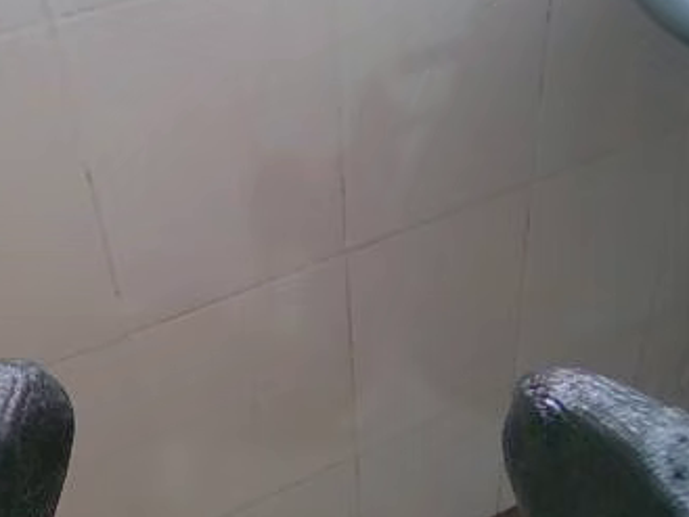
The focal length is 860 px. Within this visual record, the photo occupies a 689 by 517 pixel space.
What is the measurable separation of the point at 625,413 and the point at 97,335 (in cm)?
57.6

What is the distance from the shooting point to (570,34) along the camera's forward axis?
2.400 feet

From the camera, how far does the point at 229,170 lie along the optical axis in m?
0.613

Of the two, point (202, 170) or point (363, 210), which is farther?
point (363, 210)

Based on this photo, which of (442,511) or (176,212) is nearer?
(176,212)

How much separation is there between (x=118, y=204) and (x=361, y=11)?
0.707 ft

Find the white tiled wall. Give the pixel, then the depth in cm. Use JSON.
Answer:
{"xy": [185, 120], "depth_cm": 57.4}

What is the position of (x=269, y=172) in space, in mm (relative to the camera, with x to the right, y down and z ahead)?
(-57, -63, 634)

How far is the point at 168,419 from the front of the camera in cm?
70.3

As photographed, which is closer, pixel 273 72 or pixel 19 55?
pixel 19 55

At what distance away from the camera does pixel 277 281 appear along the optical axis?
0.693 meters

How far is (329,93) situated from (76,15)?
198 mm

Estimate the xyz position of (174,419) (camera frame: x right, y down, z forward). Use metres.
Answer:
(-0.144, 0.137, 0.708)

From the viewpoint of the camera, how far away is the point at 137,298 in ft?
2.046

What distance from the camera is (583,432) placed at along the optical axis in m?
0.088

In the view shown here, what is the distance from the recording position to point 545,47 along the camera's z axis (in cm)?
72.4

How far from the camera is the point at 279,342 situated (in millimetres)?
730

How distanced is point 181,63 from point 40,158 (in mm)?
109
